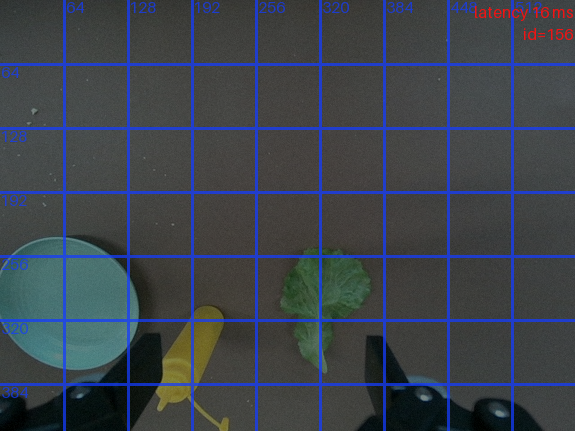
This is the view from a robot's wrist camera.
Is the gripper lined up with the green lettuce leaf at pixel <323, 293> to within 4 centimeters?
No
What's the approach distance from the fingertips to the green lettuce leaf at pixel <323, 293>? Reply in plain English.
That'd be 29.9 centimeters.
